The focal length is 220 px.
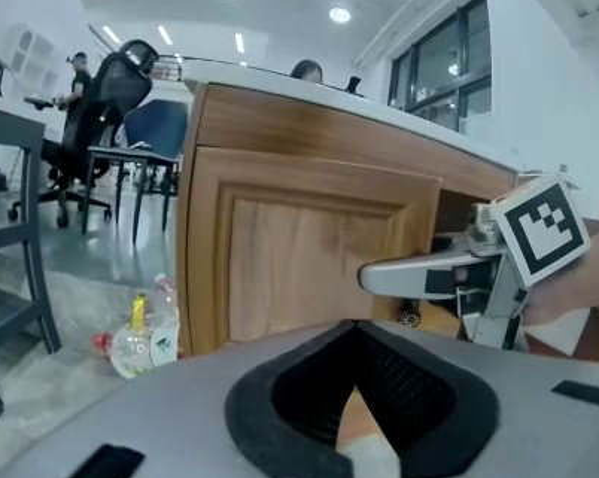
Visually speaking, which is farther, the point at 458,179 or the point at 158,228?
the point at 158,228

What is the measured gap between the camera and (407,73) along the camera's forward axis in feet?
13.178

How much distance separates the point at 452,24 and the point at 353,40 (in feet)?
9.341

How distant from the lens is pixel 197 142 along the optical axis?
0.237 metres

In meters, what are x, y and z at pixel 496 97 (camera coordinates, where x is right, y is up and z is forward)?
(2.435, 1.780, 1.791)

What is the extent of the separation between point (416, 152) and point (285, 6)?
6.684 meters

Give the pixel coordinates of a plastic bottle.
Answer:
[143, 335]

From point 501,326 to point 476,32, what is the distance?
196.19 inches

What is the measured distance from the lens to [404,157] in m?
0.276

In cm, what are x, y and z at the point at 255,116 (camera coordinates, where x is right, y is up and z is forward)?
(-5.5, 13.8, 23.9)

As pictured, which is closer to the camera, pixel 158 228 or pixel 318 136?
pixel 318 136

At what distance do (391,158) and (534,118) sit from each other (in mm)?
2876

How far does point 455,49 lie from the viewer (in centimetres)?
261.2

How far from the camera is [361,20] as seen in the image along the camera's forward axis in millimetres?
3815

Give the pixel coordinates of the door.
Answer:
(306, 249)

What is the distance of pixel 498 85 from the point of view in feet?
5.685

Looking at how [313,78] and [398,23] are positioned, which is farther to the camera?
[398,23]

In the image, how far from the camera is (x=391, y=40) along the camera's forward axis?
12.890 ft

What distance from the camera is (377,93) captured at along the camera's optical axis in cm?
487.9
